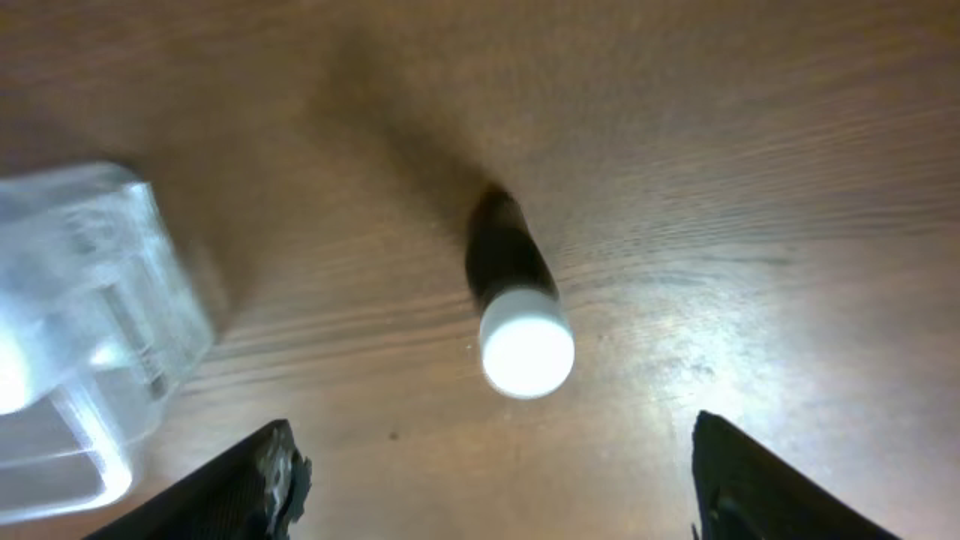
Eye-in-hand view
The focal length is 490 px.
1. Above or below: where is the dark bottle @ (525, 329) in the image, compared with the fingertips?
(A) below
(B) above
(B)
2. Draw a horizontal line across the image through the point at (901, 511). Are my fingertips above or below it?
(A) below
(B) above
(B)
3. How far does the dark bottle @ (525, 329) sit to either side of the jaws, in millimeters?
right: 15 mm
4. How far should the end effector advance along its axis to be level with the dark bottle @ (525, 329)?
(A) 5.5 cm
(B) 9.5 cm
(A)
